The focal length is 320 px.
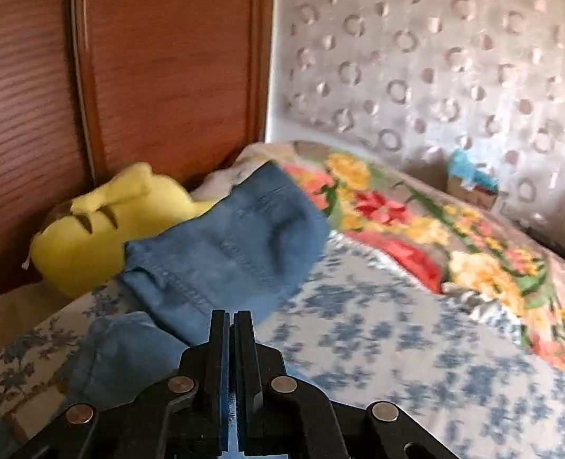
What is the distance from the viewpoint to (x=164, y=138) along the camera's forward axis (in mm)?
827

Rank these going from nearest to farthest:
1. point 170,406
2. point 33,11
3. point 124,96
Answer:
point 170,406 < point 33,11 < point 124,96

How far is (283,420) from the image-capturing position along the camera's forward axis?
2.72 inches

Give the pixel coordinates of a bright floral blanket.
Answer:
(443, 239)

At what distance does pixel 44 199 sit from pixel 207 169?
0.555 metres

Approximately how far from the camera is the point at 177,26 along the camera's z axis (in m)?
0.696

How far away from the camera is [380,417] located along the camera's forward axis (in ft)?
0.213

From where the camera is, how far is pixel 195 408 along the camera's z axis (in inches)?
2.79

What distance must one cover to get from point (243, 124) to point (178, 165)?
1.023 feet

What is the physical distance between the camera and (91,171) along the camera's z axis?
2.194 feet

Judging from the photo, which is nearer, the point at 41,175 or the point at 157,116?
the point at 41,175

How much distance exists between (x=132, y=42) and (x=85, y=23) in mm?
138

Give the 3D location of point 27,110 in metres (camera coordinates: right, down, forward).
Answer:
(-0.485, -0.244, 0.467)

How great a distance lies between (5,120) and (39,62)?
133 mm

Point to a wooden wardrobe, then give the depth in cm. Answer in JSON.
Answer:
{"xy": [22, 65], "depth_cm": 41.6}

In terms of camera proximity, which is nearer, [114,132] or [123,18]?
[123,18]

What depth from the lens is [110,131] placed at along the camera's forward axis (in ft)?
2.193

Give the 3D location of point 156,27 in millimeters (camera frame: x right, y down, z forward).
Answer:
(-285, -497, 646)

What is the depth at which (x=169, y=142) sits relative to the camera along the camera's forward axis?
852 mm
